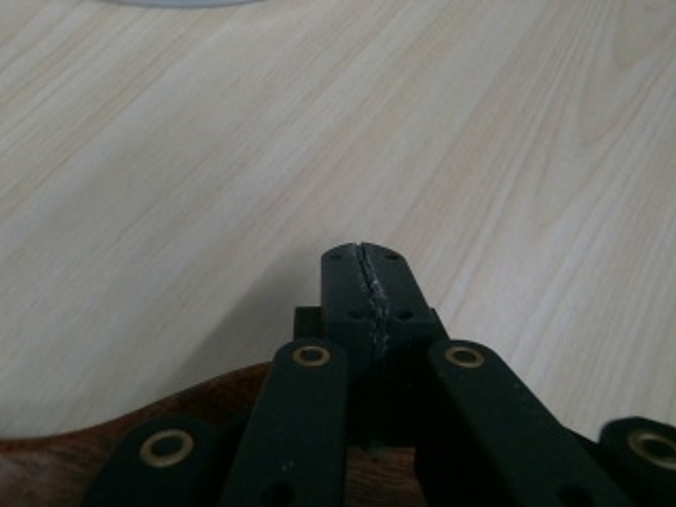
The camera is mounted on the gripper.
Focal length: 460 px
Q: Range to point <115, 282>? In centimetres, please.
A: Close to 11.2 centimetres.
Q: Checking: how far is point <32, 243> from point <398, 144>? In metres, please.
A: 0.105 metres or so.
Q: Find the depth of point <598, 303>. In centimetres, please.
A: Point <598, 303> sits about 14.2 centimetres away.
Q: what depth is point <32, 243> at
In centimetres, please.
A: Estimated at 11.0 centimetres.
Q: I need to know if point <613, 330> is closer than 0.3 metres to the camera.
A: yep
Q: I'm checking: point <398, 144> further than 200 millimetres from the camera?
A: nope
